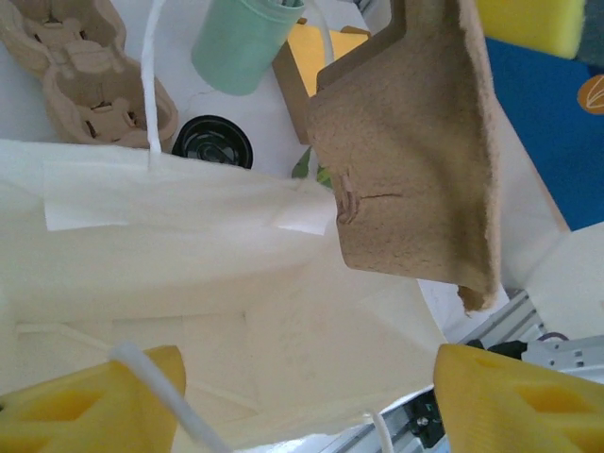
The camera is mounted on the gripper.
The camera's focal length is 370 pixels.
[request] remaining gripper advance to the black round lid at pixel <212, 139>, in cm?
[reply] 37.9
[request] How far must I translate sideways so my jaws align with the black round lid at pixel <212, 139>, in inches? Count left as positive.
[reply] 4.4
